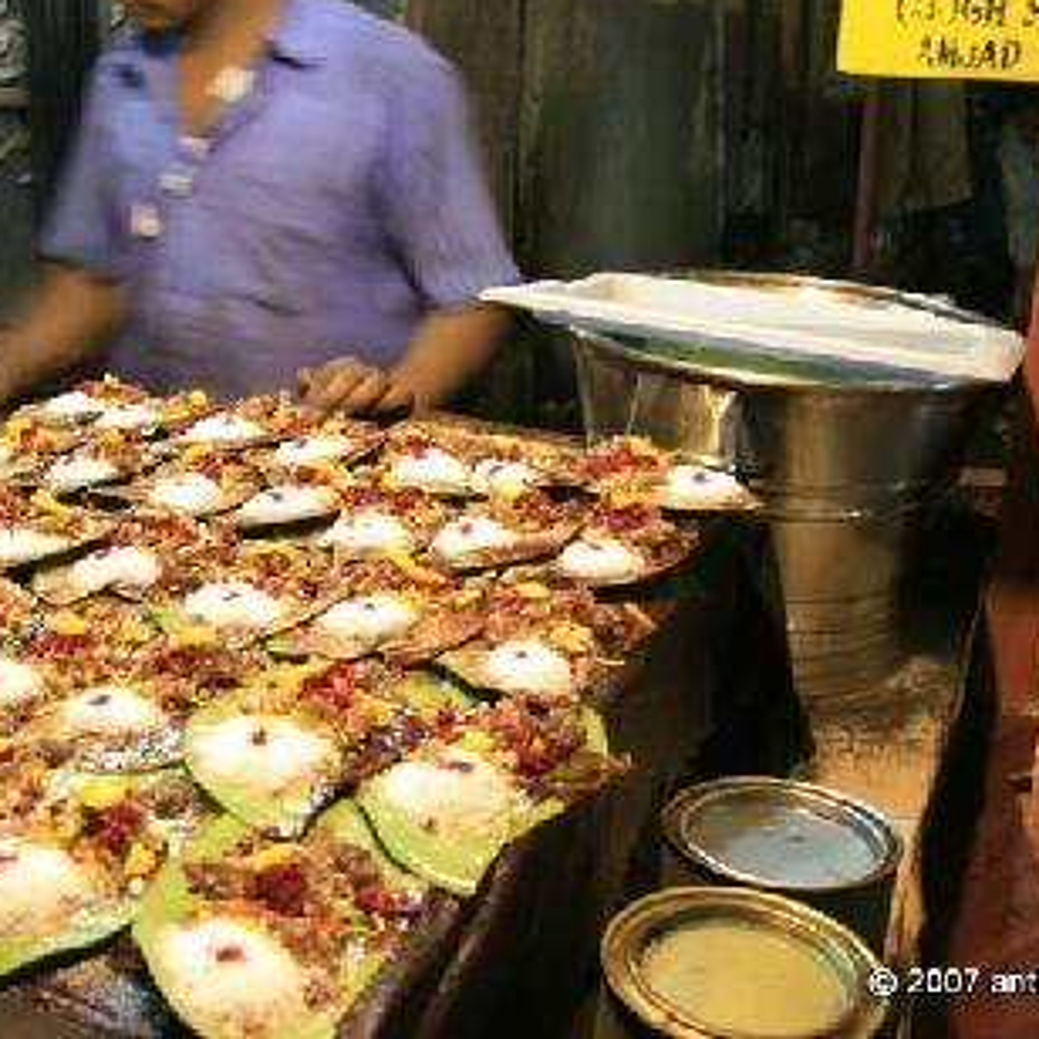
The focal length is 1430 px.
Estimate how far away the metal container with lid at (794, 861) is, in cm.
187.8
